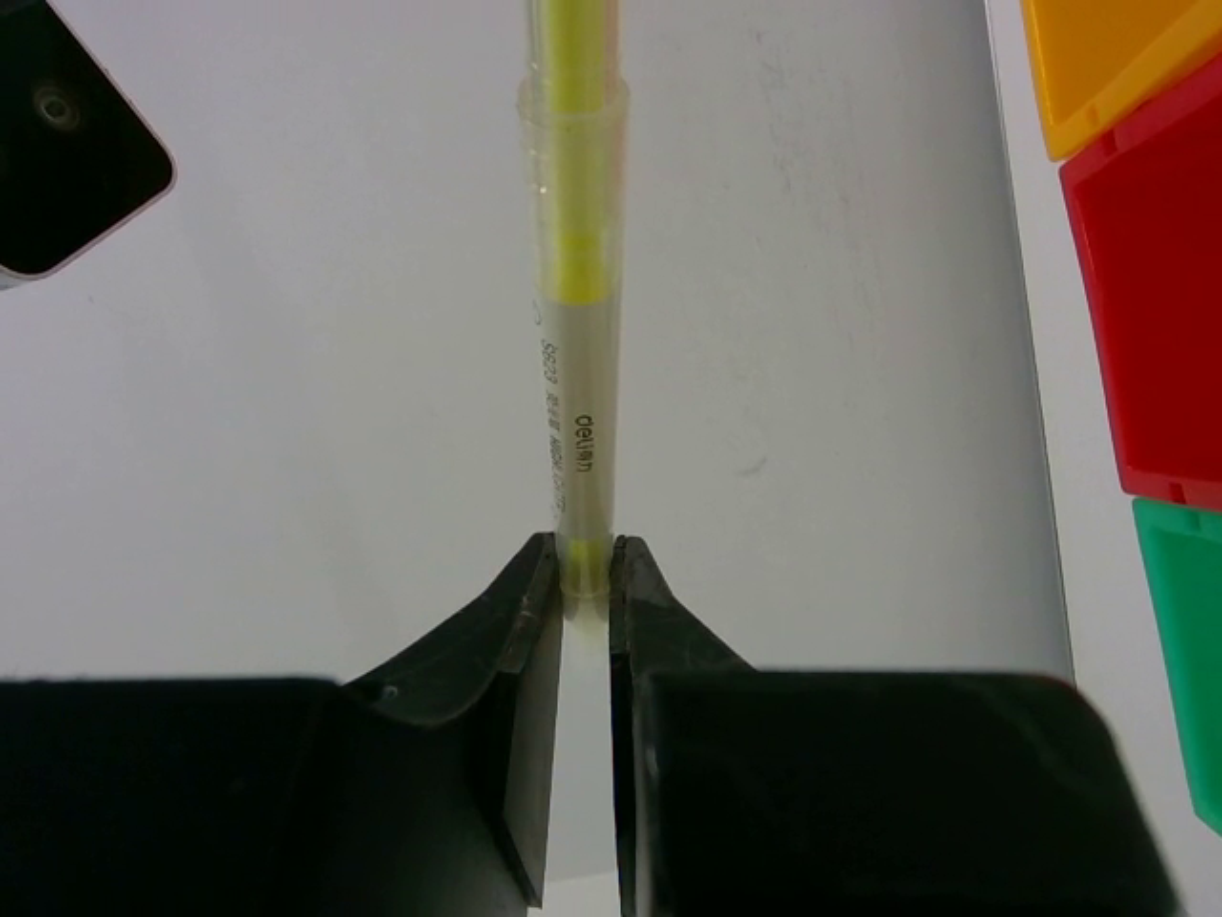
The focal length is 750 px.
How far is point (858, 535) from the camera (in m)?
0.623
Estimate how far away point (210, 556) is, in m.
0.632
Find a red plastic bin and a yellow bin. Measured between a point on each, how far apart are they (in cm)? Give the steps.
Red plastic bin: at (1142, 190), depth ≈ 24.6 cm
Yellow bin: at (1104, 56), depth ≈ 24.6 cm
Offset in the image plane ≈ 4.6 cm
Depth offset = 24.6 - 24.6 = 0.0 cm
Total distance = √(offset in the image plane² + depth offset²) = √(4.6² + 0.0²) = 4.6 cm
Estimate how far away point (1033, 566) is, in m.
0.611
